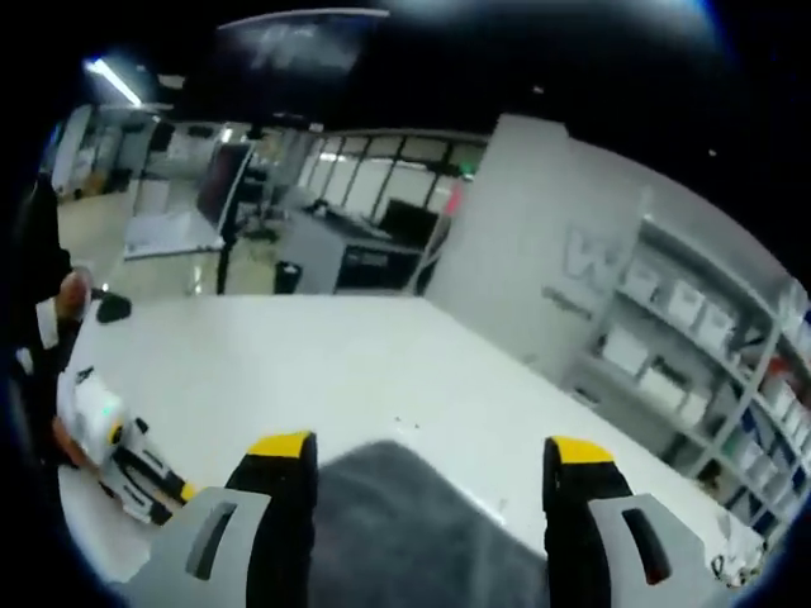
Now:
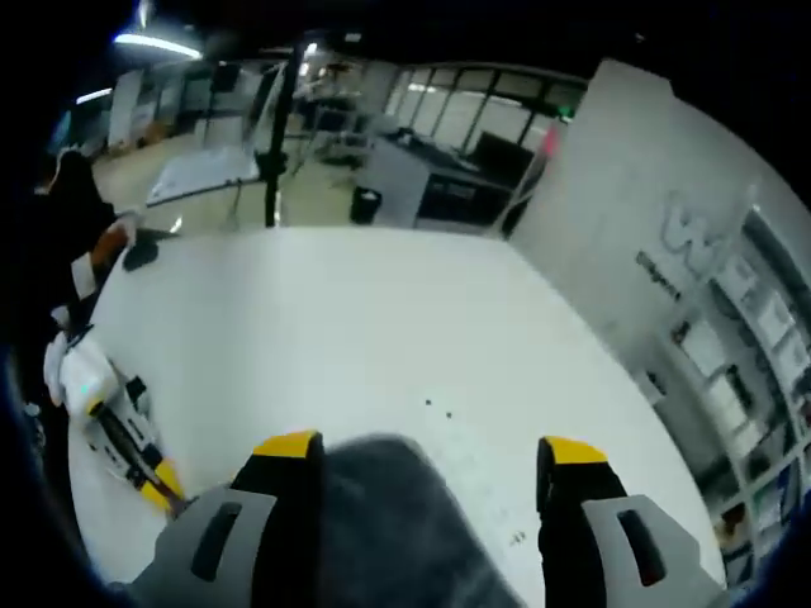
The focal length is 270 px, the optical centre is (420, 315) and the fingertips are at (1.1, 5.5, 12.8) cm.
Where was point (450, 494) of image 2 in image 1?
[444, 477]
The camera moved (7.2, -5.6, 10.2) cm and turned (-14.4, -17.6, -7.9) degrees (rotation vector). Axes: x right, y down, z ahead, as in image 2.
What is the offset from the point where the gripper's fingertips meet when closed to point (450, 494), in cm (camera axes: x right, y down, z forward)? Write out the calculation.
Match in image 1: (444, 477)
Lens distortion: too large to triangulate
Estimated depth ~ 25.5 cm
Right of the camera ~ 3.3 cm
Down from the camera ~ 20.3 cm
Offset = (right, down, depth) - fingertips = (3.3, 20.3, 25.5) - (1.1, 5.5, 12.8) = (2.2, 14.8, 12.7) cm
Between the fingers? no
